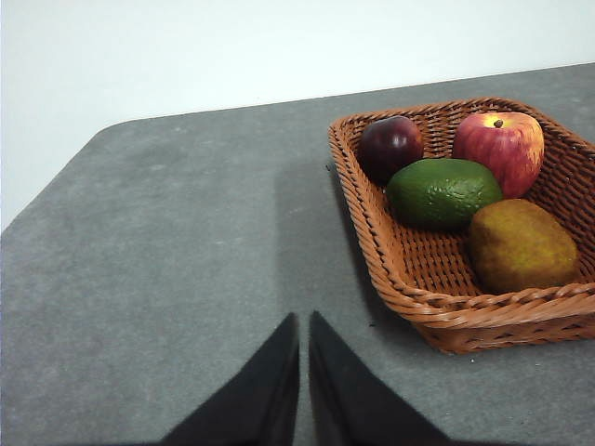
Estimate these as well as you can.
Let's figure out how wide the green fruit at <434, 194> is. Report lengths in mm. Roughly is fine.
about 55 mm

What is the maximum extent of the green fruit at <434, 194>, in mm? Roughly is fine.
about 83 mm

